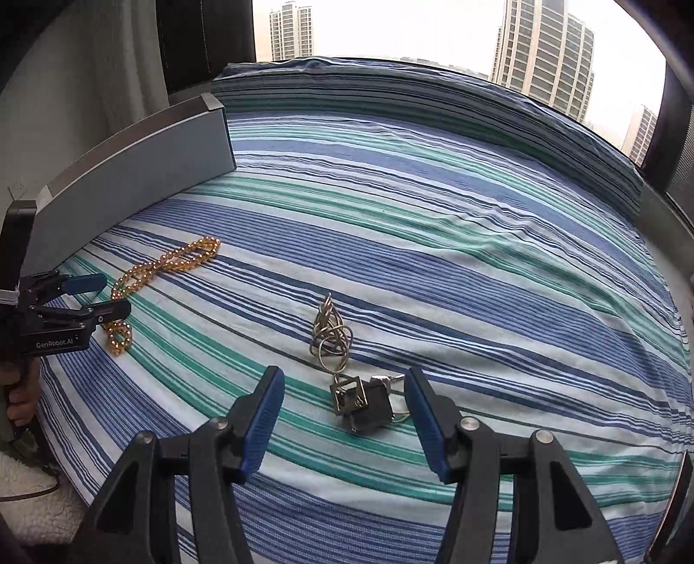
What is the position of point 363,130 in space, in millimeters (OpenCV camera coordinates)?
(31, -275, 427)

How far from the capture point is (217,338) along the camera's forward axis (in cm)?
16.7

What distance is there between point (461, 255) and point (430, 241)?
3.2cm

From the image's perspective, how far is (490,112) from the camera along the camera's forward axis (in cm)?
40.2

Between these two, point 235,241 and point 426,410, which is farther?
point 235,241

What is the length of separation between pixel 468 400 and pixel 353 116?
55.2 cm

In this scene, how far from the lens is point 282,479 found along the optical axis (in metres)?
0.111

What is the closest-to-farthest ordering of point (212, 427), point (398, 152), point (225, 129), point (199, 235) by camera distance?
point (212, 427)
point (199, 235)
point (225, 129)
point (398, 152)

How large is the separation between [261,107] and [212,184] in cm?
41.3

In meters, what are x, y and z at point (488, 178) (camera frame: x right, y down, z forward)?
(0.204, -0.153, 0.327)

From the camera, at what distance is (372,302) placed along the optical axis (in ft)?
0.612

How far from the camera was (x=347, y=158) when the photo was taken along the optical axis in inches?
13.33

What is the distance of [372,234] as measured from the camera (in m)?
0.236

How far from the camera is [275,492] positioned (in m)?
0.105

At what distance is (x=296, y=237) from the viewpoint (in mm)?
231

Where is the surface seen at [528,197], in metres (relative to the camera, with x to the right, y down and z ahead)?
(0.255, -0.123, 0.301)

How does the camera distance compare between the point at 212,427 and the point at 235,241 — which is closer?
the point at 212,427

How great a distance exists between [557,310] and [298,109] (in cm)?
63.8

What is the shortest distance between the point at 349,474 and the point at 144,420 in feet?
0.457

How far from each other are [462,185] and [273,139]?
0.315m

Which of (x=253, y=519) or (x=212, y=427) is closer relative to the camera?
(x=212, y=427)

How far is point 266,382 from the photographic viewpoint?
98 millimetres

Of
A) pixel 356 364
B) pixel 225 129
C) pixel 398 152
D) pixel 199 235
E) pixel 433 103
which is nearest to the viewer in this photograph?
pixel 356 364
